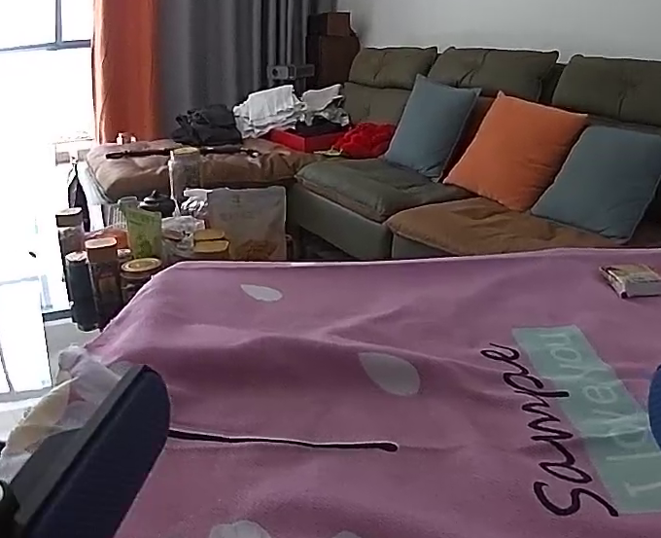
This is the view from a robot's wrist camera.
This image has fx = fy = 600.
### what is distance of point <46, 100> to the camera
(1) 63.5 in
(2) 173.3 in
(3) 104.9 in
2

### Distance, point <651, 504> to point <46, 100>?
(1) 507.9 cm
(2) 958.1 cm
1

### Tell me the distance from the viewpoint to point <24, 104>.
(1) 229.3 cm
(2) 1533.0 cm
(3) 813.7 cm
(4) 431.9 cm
4

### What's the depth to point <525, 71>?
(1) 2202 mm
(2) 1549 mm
1

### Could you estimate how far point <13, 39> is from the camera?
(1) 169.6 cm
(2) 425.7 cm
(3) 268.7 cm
2

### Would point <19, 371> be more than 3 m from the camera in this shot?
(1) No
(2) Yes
1

